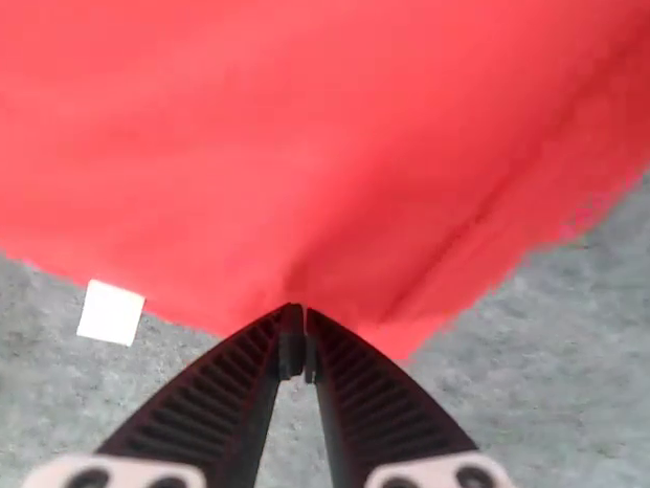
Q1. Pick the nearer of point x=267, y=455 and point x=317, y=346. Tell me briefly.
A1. Point x=317, y=346.

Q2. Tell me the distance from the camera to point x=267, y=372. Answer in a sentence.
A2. That's 0.108 meters.

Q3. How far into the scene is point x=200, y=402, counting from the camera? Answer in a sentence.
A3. The depth is 0.093 meters.

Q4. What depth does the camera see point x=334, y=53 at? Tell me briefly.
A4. Estimated at 0.119 meters.

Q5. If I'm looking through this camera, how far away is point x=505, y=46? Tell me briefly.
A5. Roughly 0.115 meters from the viewpoint.

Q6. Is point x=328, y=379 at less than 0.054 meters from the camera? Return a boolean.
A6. False

